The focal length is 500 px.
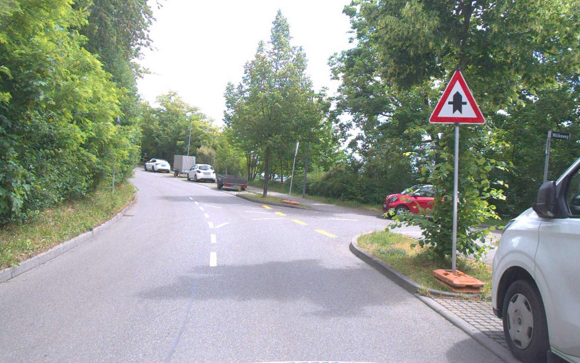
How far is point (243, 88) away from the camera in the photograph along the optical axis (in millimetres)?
26938

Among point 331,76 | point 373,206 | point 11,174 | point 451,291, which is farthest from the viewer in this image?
point 331,76

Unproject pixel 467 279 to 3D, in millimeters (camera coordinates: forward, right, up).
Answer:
(6601, 2373, -1242)

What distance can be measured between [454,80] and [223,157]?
48.3 m

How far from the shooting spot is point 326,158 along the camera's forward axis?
34279 mm

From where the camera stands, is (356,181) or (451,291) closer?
(451,291)

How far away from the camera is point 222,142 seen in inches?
2059

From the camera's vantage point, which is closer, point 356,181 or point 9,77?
point 9,77

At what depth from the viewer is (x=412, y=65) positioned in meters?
8.47

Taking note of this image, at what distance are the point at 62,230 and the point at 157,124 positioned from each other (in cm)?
5747

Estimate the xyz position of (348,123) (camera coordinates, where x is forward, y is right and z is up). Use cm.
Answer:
(2903, 344, 326)

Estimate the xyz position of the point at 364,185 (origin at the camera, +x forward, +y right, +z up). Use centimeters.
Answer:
(2592, 389, -23)

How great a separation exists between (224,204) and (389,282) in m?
16.2

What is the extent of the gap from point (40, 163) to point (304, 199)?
19056 millimetres

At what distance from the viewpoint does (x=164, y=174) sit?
5180 cm

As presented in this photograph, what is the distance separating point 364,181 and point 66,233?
1888cm

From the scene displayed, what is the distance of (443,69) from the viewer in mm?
9165

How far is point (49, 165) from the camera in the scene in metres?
9.36

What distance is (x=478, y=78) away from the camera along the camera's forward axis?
865 centimetres

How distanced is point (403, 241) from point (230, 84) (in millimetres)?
18392

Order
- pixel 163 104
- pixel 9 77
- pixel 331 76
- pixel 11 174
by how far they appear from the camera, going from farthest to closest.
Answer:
pixel 163 104 > pixel 331 76 > pixel 11 174 > pixel 9 77

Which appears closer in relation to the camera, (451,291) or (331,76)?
(451,291)

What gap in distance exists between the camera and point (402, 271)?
768 cm
